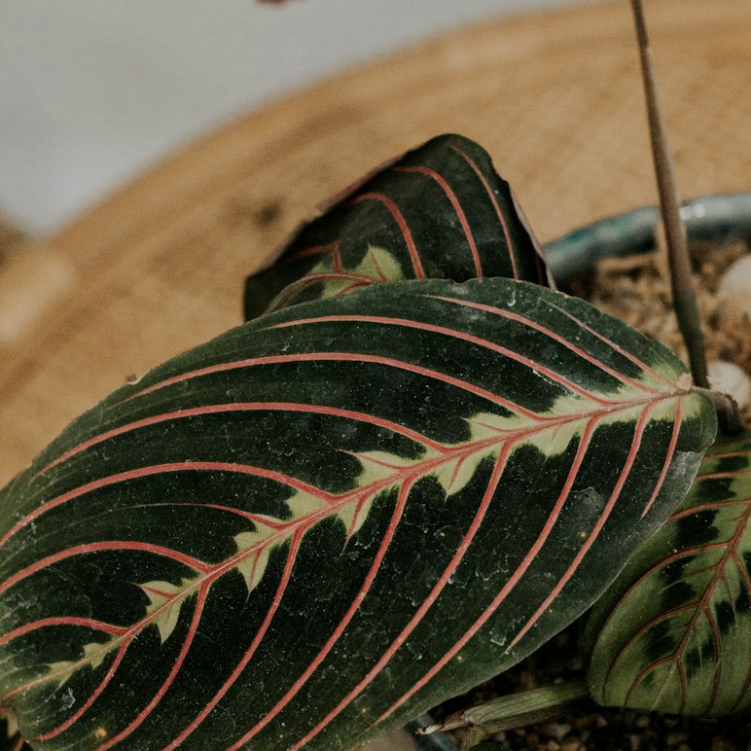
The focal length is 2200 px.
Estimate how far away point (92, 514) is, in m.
0.324
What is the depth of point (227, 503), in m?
0.321
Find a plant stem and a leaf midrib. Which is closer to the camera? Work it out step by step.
Plant stem: at (663, 186), depth ≈ 38.4 cm
Leaf midrib: at (333, 509), depth ≈ 32.1 cm
Comparison: 32.1 < 38.4
Closer: leaf midrib
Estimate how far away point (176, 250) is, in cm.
55.2
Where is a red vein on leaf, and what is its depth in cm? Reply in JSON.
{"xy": [411, 624], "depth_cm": 31.9}
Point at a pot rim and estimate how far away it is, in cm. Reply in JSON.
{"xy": [645, 237], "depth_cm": 43.5}
